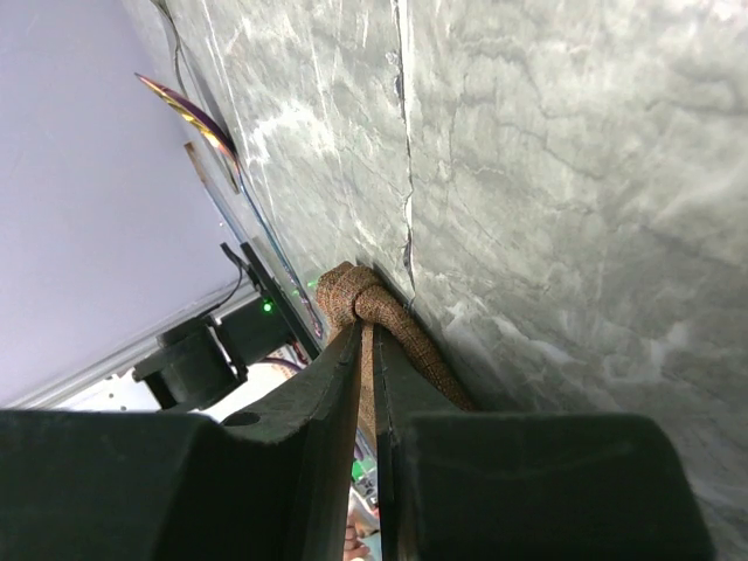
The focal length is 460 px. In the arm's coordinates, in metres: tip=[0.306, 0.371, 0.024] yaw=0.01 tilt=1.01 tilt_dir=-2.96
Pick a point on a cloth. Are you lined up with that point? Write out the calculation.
Cloth: at (352, 292)
Going straight down, the gripper lands at: (366, 334)
Gap right in the picture ≈ -0.009 m
Gap up in the picture ≈ 0.011 m
Picture right, in the arm's axes = (cos(yaw), sin(yaw)) = (cos(0.01), sin(0.01)) = (1.000, 0.010)
Picture up, in the arm's axes = (-sin(yaw), cos(yaw)) = (-0.010, 1.000)
Move = gap right * picture right + gap up * picture up = -0.009 * (1.000, 0.010) + 0.011 * (-0.010, 1.000) = (-0.009, 0.011) m
New position = tip + move = (0.306, 0.371) + (-0.009, 0.011) = (0.297, 0.382) m
Length of the move = sqrt((-0.009)^2 + 0.011^2) = 0.014 m
Lined up (within 0.02 m)? 0.014 < 0.02, so yes
